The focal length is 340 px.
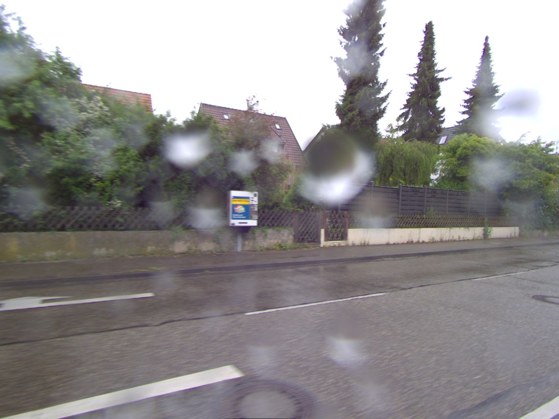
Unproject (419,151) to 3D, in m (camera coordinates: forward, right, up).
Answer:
(21.06, 8.37, 3.33)

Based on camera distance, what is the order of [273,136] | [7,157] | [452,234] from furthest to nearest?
[452,234] > [273,136] > [7,157]

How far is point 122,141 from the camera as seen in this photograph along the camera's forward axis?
9026mm

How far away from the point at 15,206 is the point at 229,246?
5.58 meters

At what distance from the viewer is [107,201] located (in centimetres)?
892

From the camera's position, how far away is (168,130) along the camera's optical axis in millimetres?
9956

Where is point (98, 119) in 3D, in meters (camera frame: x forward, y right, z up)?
(8.59, -4.64, 2.22)

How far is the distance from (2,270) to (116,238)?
2453 mm

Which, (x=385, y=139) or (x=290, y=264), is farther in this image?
(x=385, y=139)

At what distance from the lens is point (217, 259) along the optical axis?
10.4 metres

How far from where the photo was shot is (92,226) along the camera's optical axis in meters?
8.59

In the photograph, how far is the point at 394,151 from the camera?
21353 millimetres

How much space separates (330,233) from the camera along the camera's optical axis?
12987mm

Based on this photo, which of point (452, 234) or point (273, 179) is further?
point (452, 234)

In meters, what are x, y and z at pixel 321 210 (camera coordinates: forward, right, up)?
(12.68, 1.55, -0.02)

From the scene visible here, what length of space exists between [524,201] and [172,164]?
21.5 metres

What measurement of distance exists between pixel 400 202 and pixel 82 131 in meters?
13.3

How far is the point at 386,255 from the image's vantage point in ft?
37.8

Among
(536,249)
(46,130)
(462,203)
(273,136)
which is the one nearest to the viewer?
(46,130)

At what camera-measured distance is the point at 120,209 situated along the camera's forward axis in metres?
9.33

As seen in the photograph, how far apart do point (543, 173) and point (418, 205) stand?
823 cm

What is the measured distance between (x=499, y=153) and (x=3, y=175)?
23.7 meters
